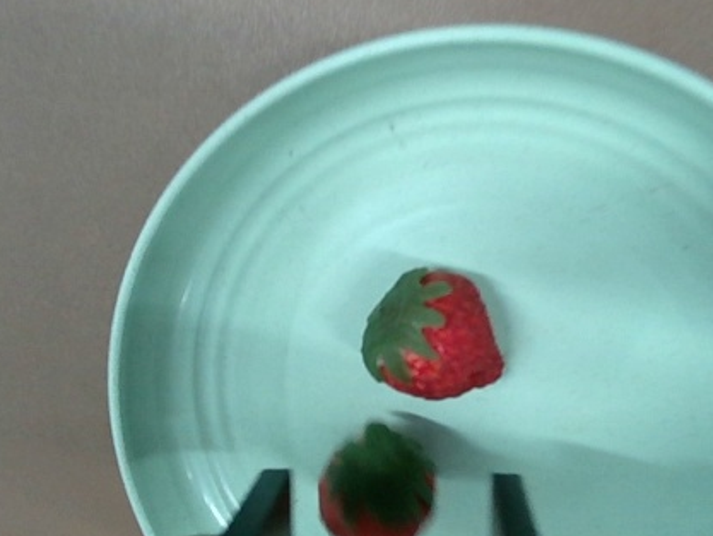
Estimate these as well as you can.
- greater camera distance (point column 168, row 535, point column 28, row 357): point column 28, row 357
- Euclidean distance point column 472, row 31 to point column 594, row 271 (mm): 64
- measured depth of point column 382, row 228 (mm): 173
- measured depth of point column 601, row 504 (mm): 169
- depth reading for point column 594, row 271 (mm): 158
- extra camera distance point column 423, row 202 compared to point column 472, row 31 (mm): 26
